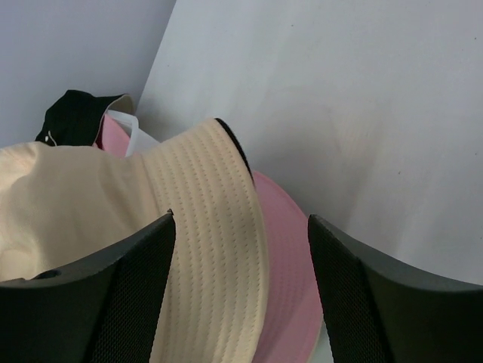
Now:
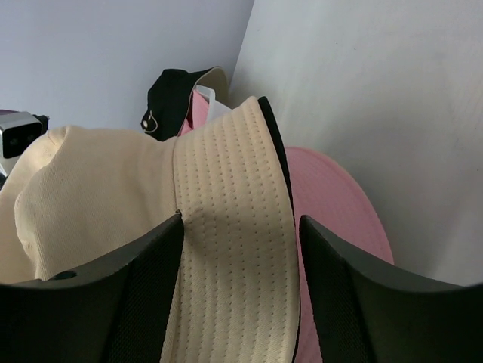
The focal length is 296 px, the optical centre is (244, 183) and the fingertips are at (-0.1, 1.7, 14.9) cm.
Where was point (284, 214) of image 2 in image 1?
[255, 209]
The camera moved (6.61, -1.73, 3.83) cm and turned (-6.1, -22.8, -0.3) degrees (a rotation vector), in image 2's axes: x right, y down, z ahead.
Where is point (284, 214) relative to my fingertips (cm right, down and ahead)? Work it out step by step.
In image 1: (255, 209)
Lens distortion: small
Corrected for the turn = (255, 209) rotated by (6.1, 22.8, 0.3) degrees = (381, 178)
Disparity in x = 381 - 284 = 97 px
Pixels from centre = 381 - 244 = 137 px
Depth = (focal length × move right - pixels from centre × move ahead) / disparity = (296 × 6.61 - 137 × 3.83) / 97 = (1956.56 - 524.71) / 97 = 1431.85 / 97 = 14.8 cm
Right of the camera = (x - centre x) × depth / focal length = (284 - 244) × 14.8 / 296 = 2.0 cm
Down from the camera = (y - centre y) × depth / focal length = (214 - 183) × 14.8 / 296 = 1.6 cm
From the fingertips = (right, down, depth) - fingertips = (2.0, 1.6, 14.8) - (-0.1, 1.7, 14.9) = (2.1, -0.1, -0.1) cm
Is that point where the fingertips would close? maybe
